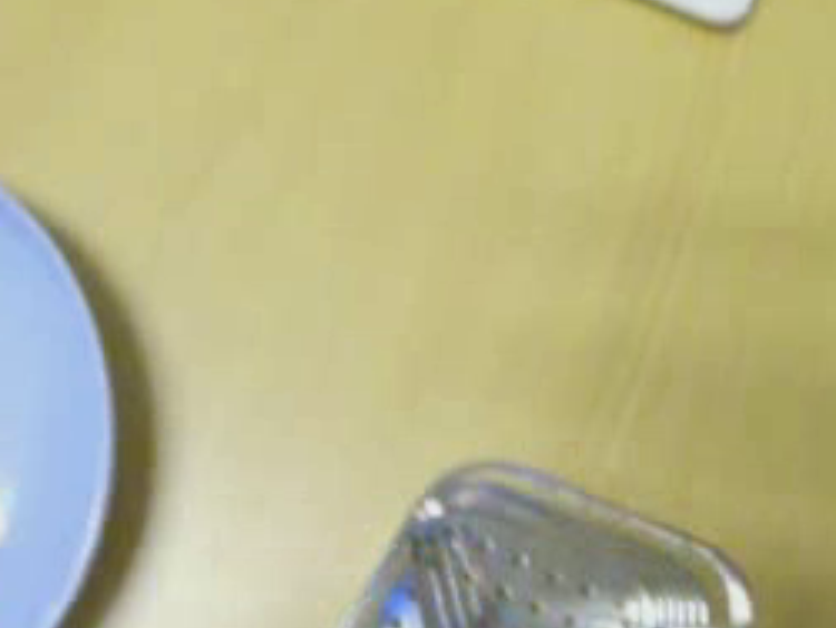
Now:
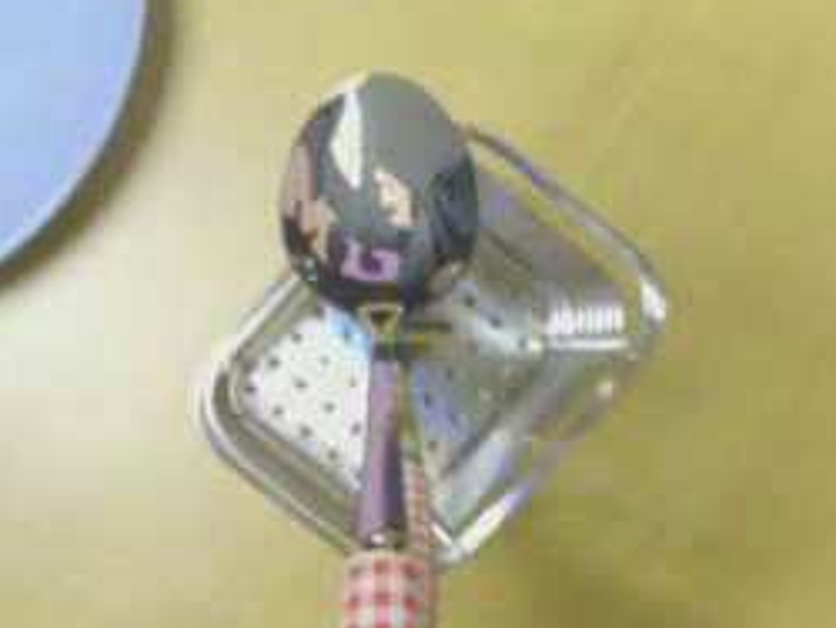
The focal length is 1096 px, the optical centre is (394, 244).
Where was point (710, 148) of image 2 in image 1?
[757, 374]
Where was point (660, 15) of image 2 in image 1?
[661, 245]
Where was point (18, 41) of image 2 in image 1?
out of view
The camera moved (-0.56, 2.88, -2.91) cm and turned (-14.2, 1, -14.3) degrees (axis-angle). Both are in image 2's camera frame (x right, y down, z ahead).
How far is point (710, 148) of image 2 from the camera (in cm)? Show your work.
Same point in image 1: (757, 374)
Lens distortion: too large to triangulate
Depth ≈ 36.2 cm
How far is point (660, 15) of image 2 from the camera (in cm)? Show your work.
Same point in image 1: (661, 245)
Lens distortion: too large to triangulate
Depth ≈ 36.9 cm
